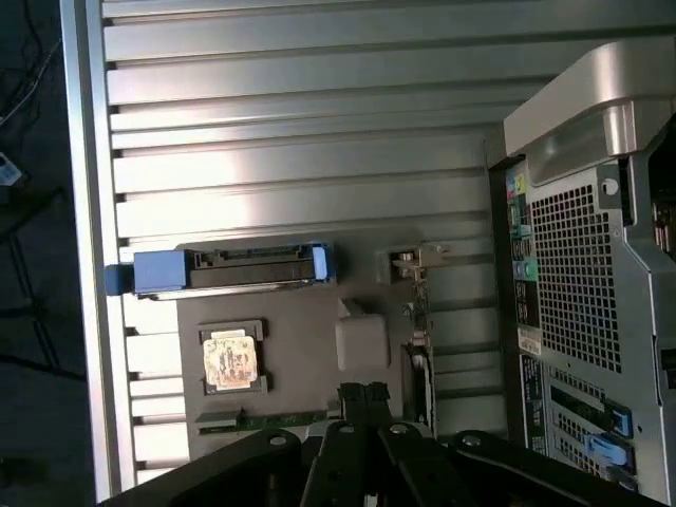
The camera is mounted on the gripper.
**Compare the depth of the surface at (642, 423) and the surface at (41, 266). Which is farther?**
The surface at (41, 266)

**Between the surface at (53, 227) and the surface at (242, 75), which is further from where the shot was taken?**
The surface at (53, 227)

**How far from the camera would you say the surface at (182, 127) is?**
14.6 inches

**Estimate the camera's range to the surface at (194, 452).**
14.2 inches

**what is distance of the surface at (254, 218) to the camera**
14.6 inches

